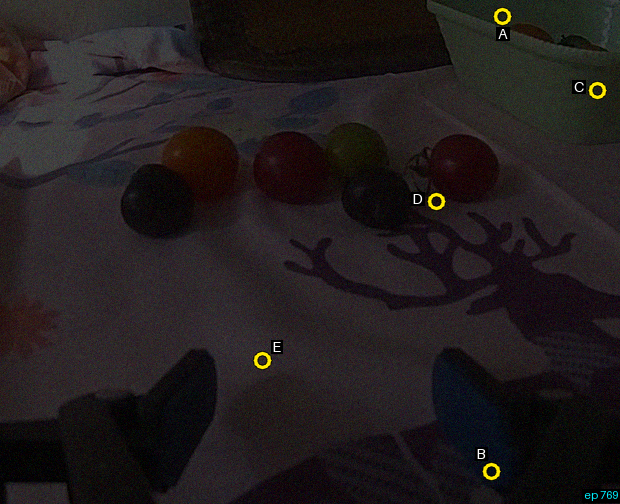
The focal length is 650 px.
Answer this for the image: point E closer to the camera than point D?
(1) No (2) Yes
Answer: 2
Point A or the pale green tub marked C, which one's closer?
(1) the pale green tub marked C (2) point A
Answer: 1
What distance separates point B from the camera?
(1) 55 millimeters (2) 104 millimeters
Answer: 2
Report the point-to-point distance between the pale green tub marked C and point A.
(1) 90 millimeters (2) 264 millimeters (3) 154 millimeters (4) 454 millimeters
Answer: 3
